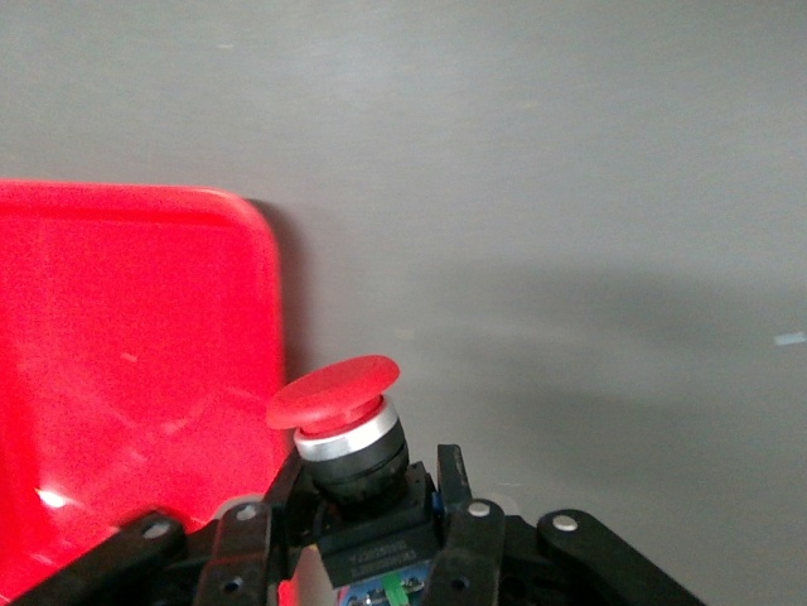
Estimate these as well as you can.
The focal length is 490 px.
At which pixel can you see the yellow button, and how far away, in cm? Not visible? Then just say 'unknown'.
unknown
